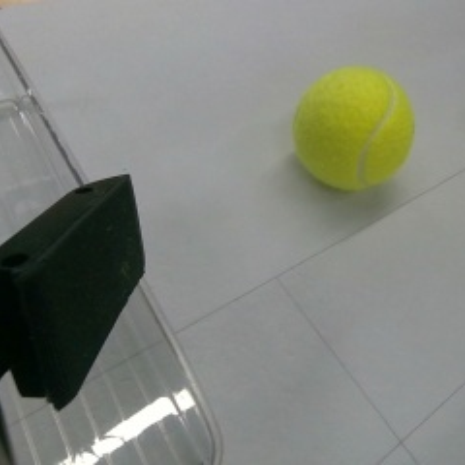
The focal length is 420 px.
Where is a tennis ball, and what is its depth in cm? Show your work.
Pixel: (353, 119)
Edge pixels: (341, 68), (365, 186)
Size in the image = √((365 - 341)² + (186 - 68)²) = 120 px
Real size ≈ 6.1 cm
Distance from the camera = focal length · real size / size in the image = 420 · 6.1 / 120 = 21.4 cm
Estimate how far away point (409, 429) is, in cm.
17.5
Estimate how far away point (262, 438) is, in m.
0.165
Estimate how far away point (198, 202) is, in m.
0.227
